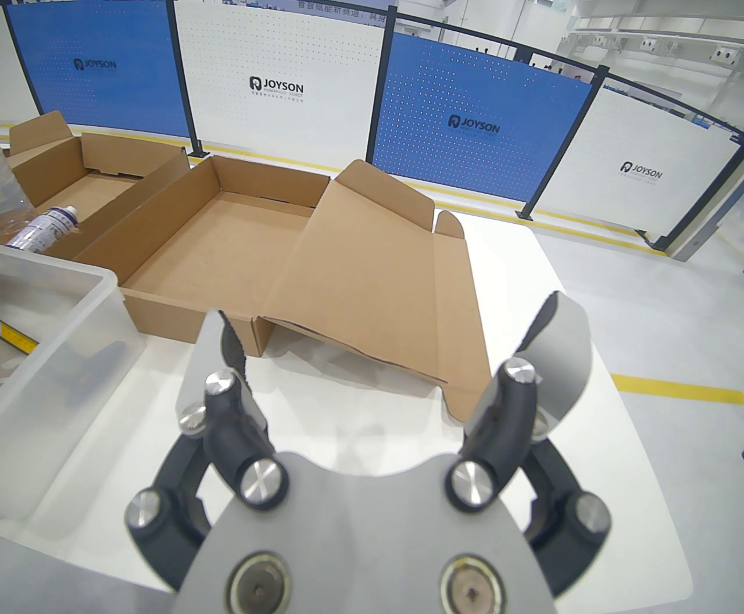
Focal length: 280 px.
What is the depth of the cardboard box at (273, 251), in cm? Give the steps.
Real size: about 48.3 cm
Edge pixels: (131, 212), (478, 309)
Size in pixels = sqrt((478 - 131)^2 + (309 - 212)^2) = 360 px
Distance = focal length * real size / size in pixels = 280 * 48.3 / 360 = 37.6 cm
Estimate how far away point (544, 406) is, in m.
0.079
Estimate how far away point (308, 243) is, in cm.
34.5
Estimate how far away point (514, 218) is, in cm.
242.1
